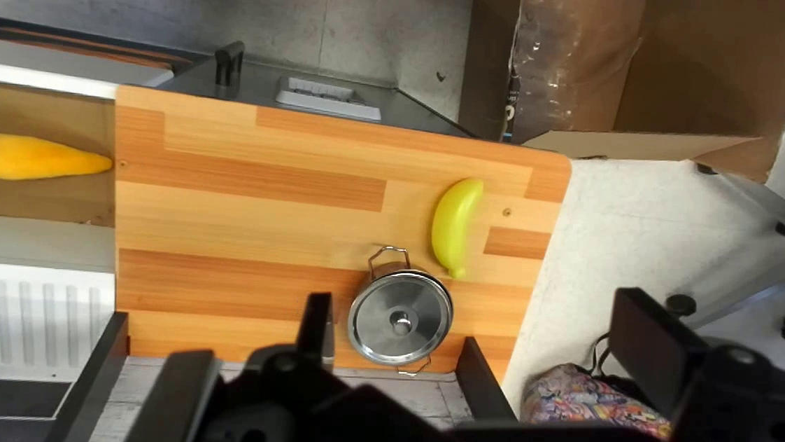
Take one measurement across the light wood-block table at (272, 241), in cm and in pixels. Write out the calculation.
Real size: about 40.1 cm
Edge pixels: (114, 217), (536, 281)
Size in pixels = sqrt((536 - 114)^2 + (281 - 217)^2) = 427 px
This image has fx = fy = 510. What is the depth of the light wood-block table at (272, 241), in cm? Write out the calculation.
Depth = focal length * real size / size in pixels = 510 * 40.1 / 427 = 47.9 cm
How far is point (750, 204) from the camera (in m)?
1.22
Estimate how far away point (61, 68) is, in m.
0.42
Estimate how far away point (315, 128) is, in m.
0.43
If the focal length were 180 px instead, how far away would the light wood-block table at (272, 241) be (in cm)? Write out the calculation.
Depth = focal length * real size / size in pixels = 180 * 40.1 / 427 = 16.9 cm
